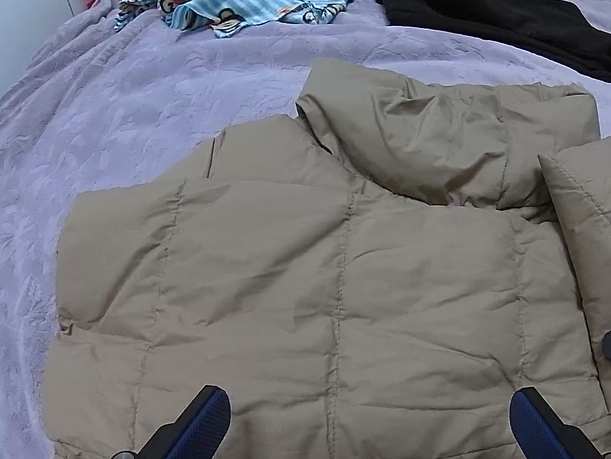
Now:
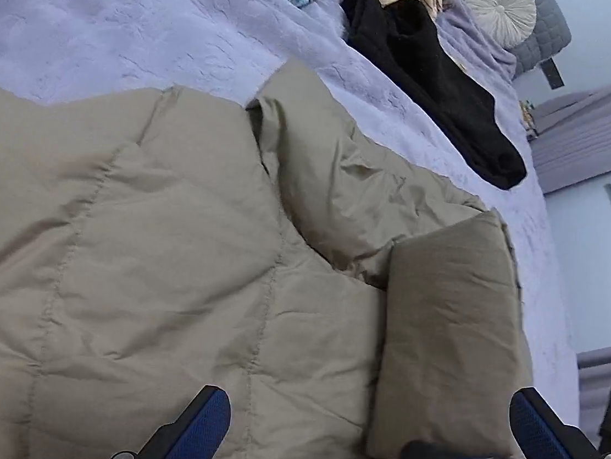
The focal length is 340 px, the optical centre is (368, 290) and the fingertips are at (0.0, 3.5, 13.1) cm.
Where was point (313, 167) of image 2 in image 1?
[357, 124]
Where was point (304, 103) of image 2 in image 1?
[330, 84]
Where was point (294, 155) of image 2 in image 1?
[339, 124]
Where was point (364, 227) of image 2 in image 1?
[436, 153]
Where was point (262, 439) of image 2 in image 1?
[351, 381]
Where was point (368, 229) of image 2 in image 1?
[443, 154]
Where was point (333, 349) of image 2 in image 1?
[431, 277]
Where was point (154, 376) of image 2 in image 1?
[237, 333]
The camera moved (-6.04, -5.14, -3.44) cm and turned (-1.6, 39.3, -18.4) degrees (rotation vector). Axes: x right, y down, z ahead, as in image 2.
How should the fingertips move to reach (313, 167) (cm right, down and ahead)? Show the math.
Same point in image 1: (357, 124)
Lens distortion: noticeable, but triangulation still works here
Corrected for the turn = (357, 124) rotated by (1.6, -39.3, 18.4) degrees = (156, 32)
Shift in x = 156 - 313 = -157 px
Pixels from centre = 156 - 368 = -212 px
Depth = (focal length · move right - pixels from centre · move ahead) / shift = (340 · (-6.04) - (-212) · (-3.44)) / (-157) = (-2053.6 - 729.28) / (-157) = -2782.88 / (-157) = 17.7 cm
Right of the camera ≈ -3.0 cm
Down from the camera ≈ -6.8 cm
From the fingertips = (right, down, depth) - fingertips = (-3.0, -6.8, 17.7) - (0.0, 3.5, 13.1) = (-3.0, -10.3, 4.6) cm
Between the fingers? no
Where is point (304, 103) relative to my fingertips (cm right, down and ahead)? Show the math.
Same point in image 1: (330, 84)
Lens distortion: too large to triangulate
Depth ≈ 18.6 cm
Right of the camera ≈ -4.0 cm
Down from the camera ≈ -11.6 cm
From the fingertips = (right, down, depth) - fingertips = (-4.0, -11.6, 18.6) - (0.0, 3.5, 13.1) = (-4.0, -15.1, 5.5) cm
Between the fingers? no
